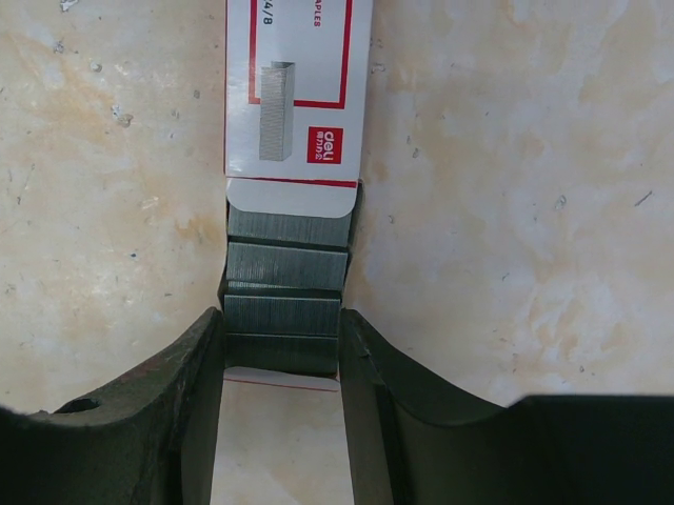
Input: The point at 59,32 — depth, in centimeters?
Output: Roughly 11.8 centimeters.
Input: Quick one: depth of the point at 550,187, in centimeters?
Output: Roughly 15.9 centimeters.
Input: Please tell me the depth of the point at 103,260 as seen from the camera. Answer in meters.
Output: Roughly 0.136 meters.
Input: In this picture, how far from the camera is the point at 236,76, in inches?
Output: Roughly 4.7 inches.
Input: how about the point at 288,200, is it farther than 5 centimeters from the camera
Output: Yes.
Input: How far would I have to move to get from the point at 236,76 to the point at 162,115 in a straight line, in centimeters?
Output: Roughly 2.7 centimeters.
